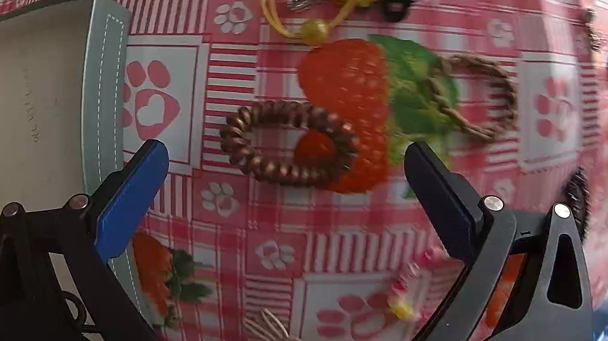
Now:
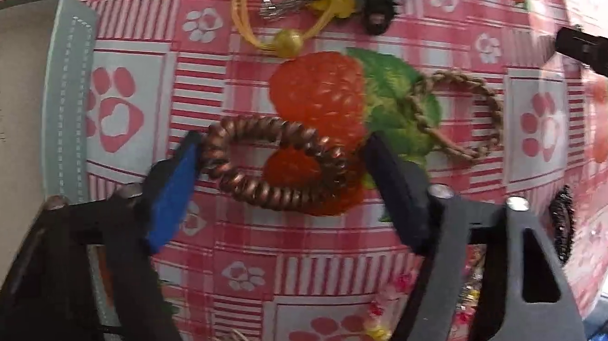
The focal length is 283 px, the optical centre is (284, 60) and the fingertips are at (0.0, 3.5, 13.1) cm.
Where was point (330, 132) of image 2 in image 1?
[356, 114]
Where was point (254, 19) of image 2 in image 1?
[282, 10]
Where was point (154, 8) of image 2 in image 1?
[184, 3]
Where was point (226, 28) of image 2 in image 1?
[255, 20]
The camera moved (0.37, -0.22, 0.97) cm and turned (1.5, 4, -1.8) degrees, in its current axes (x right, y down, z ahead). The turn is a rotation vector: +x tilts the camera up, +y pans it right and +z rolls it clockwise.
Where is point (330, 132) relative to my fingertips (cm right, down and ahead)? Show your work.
Same point in image 1: (356, 114)
Lens distortion: small
Corrected for the turn = (356, 114) rotated by (-1.5, -4, 1.8) degrees = (334, 123)
Shift in y = 123 - 132 = -9 px, too small to triangulate
Estimated depth ≈ 12.3 cm
Right of the camera = (x - centre x) × depth / focal length = (330 - 284) × 12.3 / 283 = 2.0 cm
Down from the camera = (y - centre y) × depth / focal length = (132 - 60) × 12.3 / 283 = 3.1 cm
From the fingertips = (right, down, depth) - fingertips = (2.0, 3.1, 12.3) - (0.0, 3.5, 13.1) = (2.0, -0.4, -0.8) cm
If I closed now, would that point be between the fingertips? maybe
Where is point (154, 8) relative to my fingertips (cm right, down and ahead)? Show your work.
Same point in image 1: (184, 3)
Lens distortion: too large to triangulate
Estimated depth ≈ 13.9 cm
Right of the camera ≈ -7.0 cm
Down from the camera ≈ -2.8 cm
From the fingertips = (right, down, depth) - fingertips = (-7.0, -2.8, 13.9) - (0.0, 3.5, 13.1) = (-7.0, -6.3, 0.8) cm
If I closed now, would that point be between the fingertips? no
